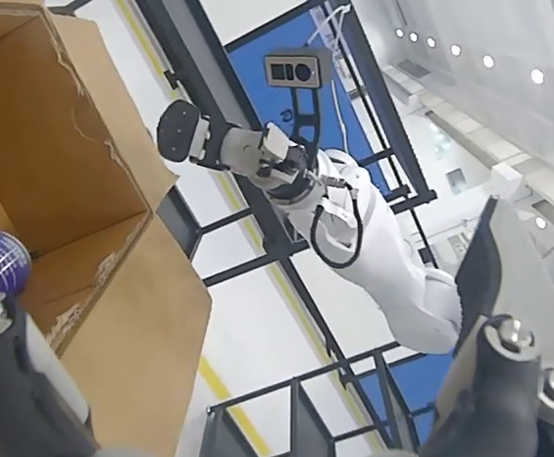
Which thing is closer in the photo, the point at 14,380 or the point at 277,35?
the point at 14,380

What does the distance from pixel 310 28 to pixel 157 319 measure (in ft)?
9.48

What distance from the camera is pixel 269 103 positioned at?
125.89 inches

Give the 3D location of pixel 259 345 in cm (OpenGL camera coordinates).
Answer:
(-10.6, -68.5, -283.0)

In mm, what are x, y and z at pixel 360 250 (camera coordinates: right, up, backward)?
(89, -23, -511)

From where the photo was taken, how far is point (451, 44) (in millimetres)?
6229

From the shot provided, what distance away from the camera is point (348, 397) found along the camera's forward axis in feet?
12.64

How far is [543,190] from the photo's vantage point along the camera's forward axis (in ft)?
18.32

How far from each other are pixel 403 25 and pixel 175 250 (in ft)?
21.59

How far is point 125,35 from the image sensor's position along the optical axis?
2.75 m

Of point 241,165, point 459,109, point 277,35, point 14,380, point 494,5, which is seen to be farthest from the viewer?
point 459,109

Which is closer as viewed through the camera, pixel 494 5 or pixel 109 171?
pixel 109 171

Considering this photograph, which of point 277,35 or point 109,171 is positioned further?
point 277,35

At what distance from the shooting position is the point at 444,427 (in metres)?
0.07

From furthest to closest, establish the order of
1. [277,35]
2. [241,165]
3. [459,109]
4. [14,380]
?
1. [459,109]
2. [277,35]
3. [241,165]
4. [14,380]

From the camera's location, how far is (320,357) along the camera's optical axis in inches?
153.34

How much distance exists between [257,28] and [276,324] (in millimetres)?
1970

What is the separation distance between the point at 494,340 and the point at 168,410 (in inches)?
13.02

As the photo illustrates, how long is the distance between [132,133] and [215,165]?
13.2 cm

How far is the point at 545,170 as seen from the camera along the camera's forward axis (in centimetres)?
565.5

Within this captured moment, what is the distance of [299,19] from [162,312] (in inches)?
112.94

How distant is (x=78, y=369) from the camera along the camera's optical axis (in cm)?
30.0

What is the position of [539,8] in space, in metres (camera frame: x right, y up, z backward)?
(2.836, 2.357, -4.862)
